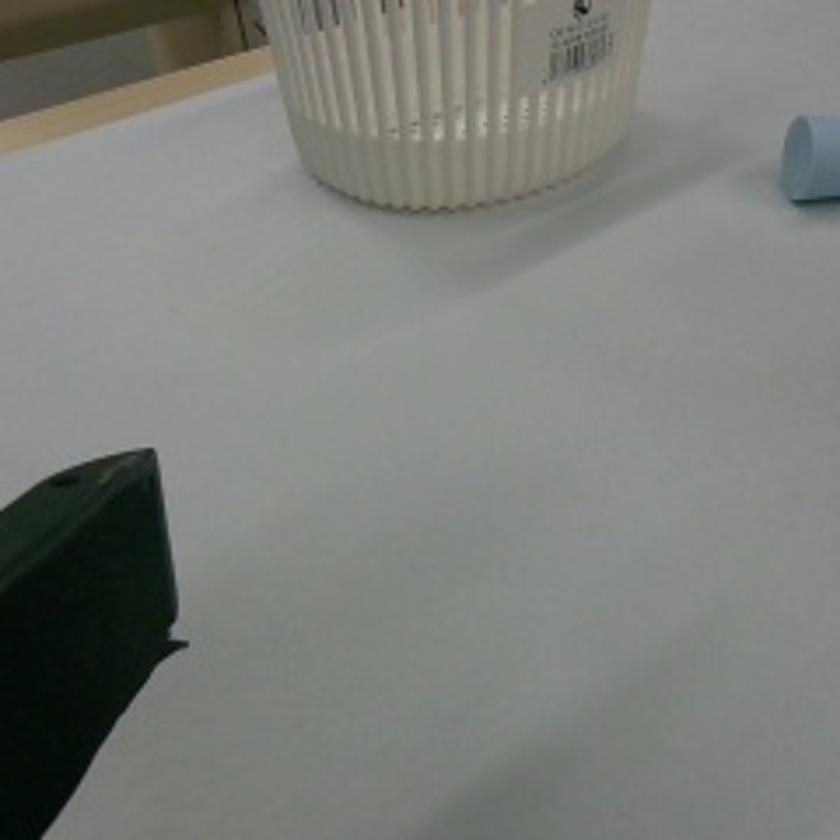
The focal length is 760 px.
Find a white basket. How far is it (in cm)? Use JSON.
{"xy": [456, 96], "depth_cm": 26.1}
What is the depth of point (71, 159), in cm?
34.0
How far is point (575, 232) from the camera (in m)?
0.286
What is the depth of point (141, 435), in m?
0.218
